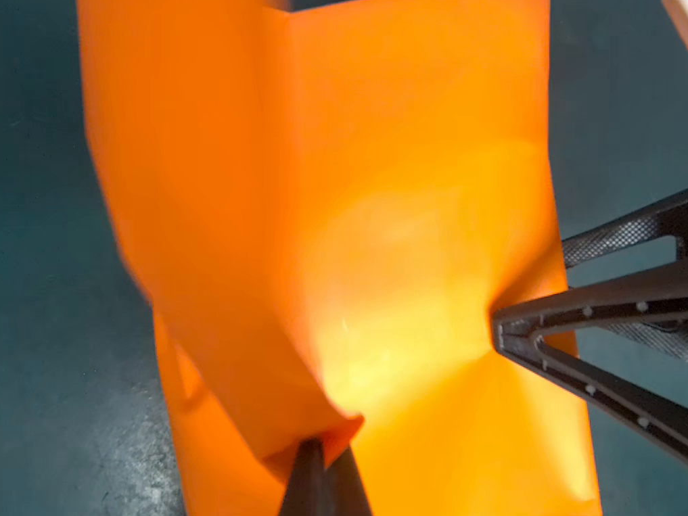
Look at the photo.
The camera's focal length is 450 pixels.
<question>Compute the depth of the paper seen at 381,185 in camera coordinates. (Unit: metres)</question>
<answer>0.154 m.</answer>
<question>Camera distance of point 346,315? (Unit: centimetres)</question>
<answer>15.4 cm.</answer>
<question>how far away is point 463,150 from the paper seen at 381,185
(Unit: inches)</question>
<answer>1.3 in.</answer>
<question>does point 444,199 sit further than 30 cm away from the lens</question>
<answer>No.</answer>
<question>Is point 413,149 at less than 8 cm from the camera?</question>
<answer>No.</answer>
